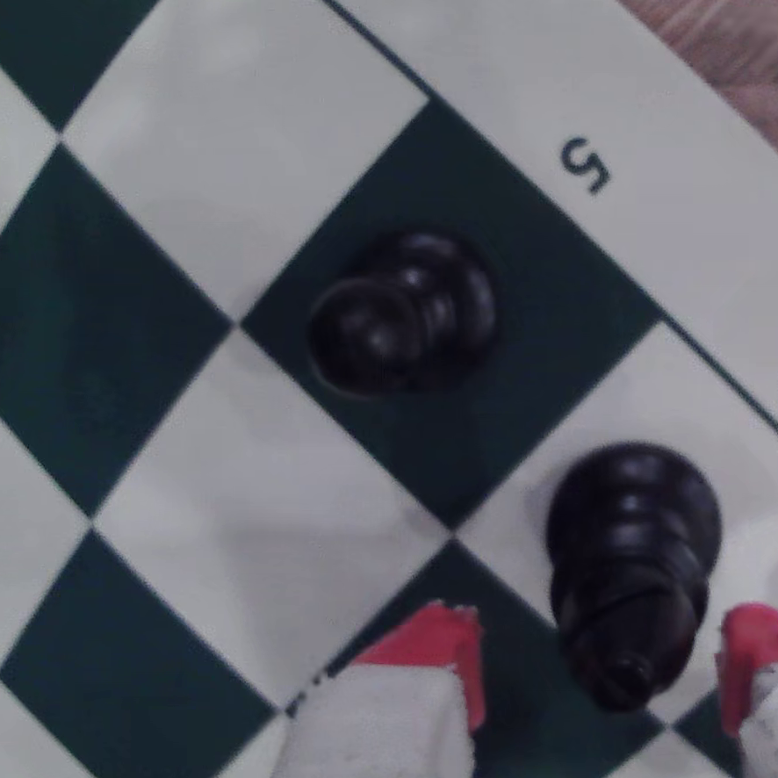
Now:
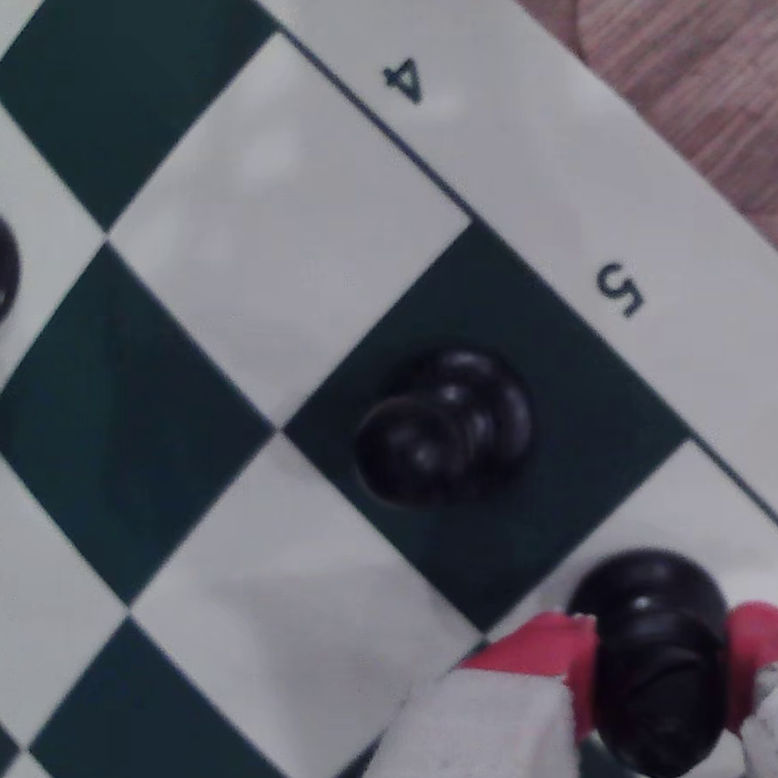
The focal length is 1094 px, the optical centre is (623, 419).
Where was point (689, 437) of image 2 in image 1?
[661, 319]
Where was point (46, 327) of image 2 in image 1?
[3, 235]
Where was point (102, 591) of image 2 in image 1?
[64, 504]
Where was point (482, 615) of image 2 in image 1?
[450, 512]
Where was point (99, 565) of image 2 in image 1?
[61, 476]
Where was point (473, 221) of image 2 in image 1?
[431, 99]
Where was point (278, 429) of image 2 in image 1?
[236, 324]
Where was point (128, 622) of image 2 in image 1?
[91, 534]
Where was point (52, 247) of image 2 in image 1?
[7, 153]
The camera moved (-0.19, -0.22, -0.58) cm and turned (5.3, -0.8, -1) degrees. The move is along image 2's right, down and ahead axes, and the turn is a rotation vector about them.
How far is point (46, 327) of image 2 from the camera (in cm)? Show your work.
Same point in image 1: (3, 235)
Lens distortion: too large to triangulate
Depth by eye ≈ 13.3 cm
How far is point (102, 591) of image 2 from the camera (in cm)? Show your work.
Same point in image 1: (64, 504)
Lens distortion: too large to triangulate
Depth by eye ≈ 13.8 cm
